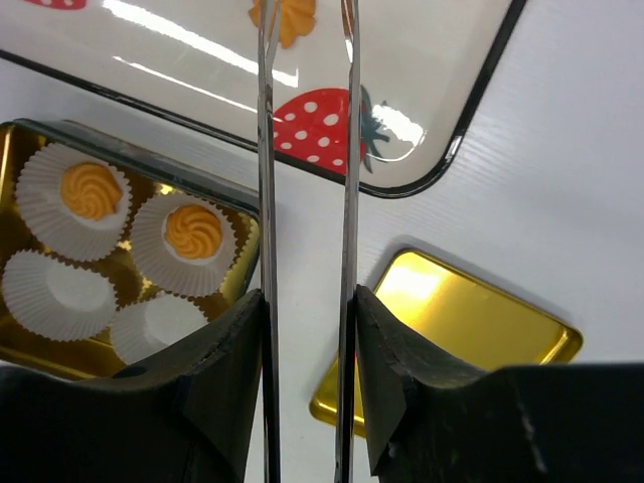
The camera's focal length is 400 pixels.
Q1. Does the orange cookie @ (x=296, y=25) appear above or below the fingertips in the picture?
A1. Above

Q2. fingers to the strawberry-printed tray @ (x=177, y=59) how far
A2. Approx. 0.204m

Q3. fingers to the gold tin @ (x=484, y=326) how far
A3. Approx. 0.228m

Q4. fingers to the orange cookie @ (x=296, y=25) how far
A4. Approx. 0.192m

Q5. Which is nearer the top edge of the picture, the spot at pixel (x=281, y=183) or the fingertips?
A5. The spot at pixel (x=281, y=183)

